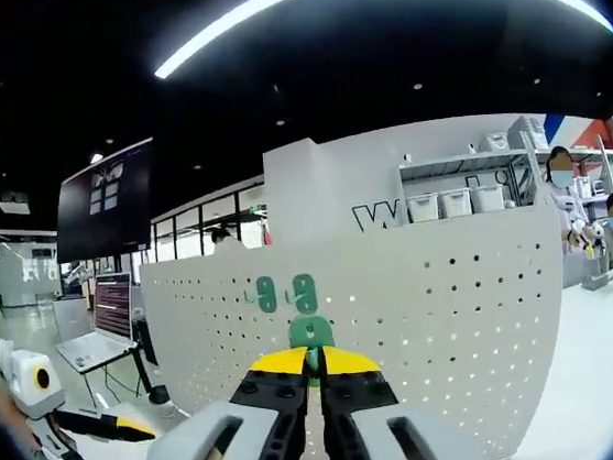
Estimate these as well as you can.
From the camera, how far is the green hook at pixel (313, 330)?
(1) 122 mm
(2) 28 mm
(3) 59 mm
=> (1) 122 mm
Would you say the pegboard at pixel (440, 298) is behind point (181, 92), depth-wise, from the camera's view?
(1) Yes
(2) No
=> (2) No
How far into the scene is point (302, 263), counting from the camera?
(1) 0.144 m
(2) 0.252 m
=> (2) 0.252 m
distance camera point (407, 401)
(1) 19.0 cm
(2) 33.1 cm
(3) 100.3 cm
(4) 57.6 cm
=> (1) 19.0 cm
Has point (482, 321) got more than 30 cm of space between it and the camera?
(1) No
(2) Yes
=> (1) No
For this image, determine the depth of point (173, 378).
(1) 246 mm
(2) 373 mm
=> (2) 373 mm
